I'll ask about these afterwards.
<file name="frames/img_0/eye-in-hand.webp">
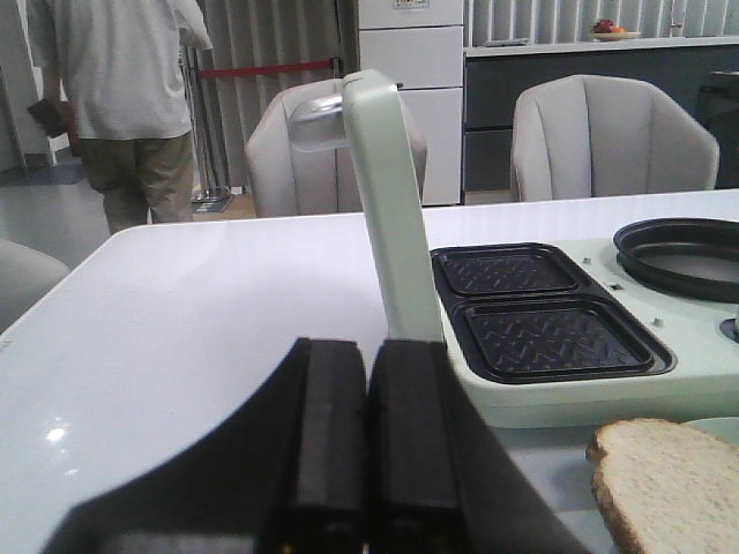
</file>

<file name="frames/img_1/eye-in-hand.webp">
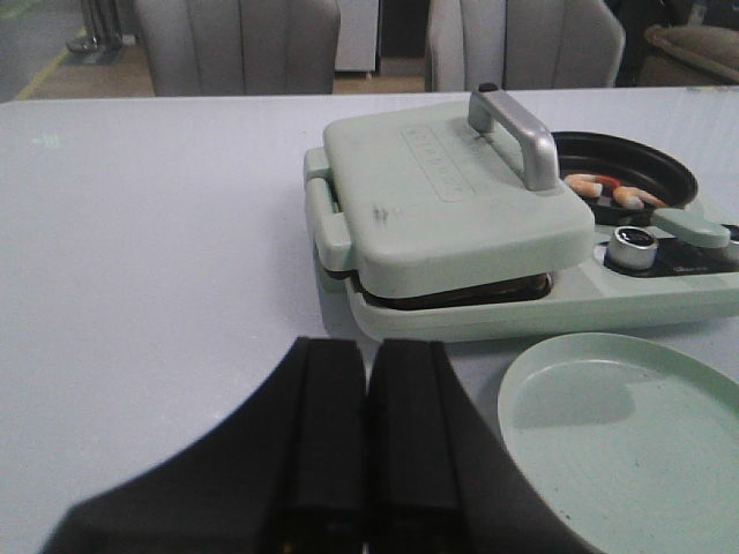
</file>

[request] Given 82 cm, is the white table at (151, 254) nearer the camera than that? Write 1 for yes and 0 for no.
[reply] 1
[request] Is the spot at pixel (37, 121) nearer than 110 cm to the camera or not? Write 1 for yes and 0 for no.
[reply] 1
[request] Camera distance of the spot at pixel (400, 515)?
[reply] Estimated at 6.9 cm.
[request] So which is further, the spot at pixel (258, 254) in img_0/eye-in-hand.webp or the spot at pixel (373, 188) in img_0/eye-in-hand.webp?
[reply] It's the spot at pixel (258, 254) in img_0/eye-in-hand.webp.
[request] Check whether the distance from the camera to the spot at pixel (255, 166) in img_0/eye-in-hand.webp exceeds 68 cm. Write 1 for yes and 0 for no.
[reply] 1
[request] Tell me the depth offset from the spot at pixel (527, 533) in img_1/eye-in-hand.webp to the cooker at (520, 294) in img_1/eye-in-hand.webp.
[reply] About 33.4 cm further away.
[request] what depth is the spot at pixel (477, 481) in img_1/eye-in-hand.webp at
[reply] Depth: 7.4 cm.
